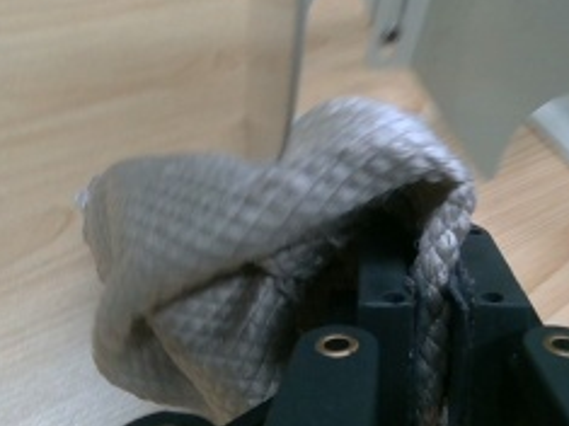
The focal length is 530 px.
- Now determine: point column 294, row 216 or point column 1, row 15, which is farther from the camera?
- Point column 1, row 15
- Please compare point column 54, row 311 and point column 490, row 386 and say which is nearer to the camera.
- Point column 490, row 386
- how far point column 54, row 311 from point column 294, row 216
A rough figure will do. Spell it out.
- One hundred twenty millimetres
